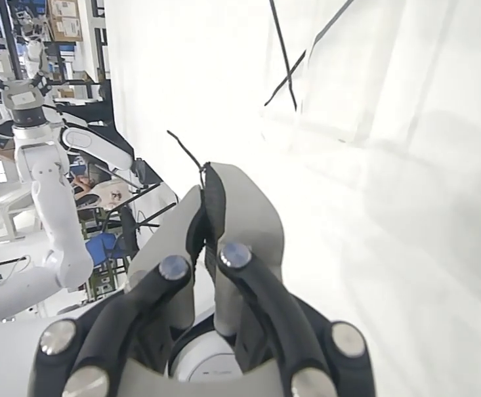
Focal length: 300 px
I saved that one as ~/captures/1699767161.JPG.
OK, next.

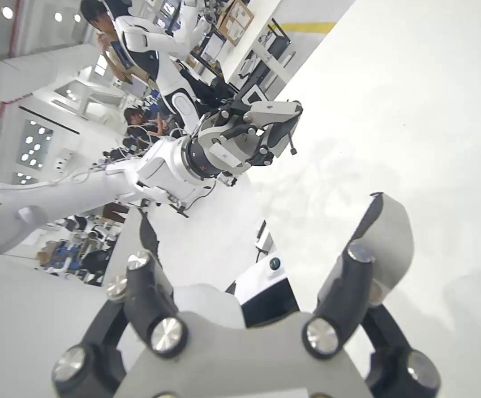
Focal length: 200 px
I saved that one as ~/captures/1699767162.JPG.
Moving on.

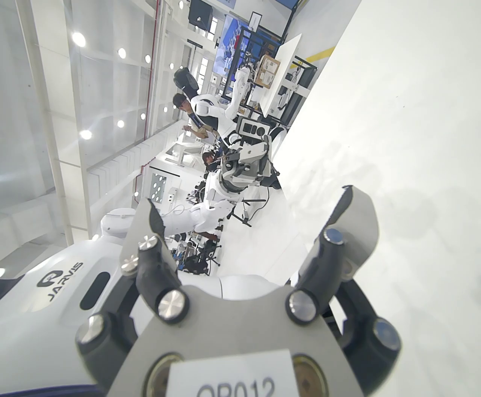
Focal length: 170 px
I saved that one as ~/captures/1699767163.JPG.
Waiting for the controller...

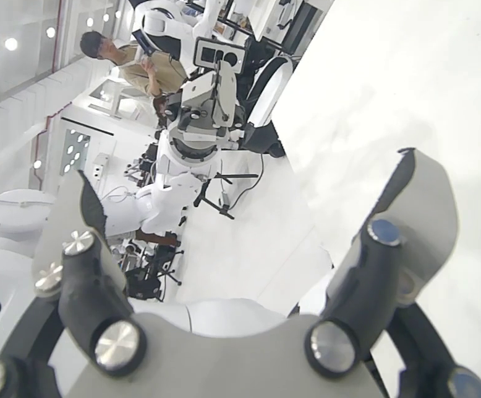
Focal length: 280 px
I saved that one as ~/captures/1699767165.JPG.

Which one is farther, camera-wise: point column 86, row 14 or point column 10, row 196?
Point column 86, row 14
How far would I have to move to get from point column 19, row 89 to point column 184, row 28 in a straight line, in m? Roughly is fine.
Roughly 3.97 metres
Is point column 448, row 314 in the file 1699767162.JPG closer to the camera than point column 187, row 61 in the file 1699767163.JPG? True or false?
True
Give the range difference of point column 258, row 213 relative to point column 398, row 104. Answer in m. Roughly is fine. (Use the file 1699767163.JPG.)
Roughly 2.14 metres
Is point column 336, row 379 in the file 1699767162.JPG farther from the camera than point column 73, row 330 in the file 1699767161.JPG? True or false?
False
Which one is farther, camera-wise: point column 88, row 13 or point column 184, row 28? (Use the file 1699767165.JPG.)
Point column 88, row 13
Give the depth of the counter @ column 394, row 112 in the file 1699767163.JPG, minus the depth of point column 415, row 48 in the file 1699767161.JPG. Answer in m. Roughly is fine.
0.12 metres
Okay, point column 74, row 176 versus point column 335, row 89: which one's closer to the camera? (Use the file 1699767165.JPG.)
Point column 74, row 176
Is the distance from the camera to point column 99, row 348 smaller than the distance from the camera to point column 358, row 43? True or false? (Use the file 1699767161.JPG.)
True
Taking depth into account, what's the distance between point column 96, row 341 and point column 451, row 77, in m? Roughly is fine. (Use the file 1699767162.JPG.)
Roughly 0.40 metres
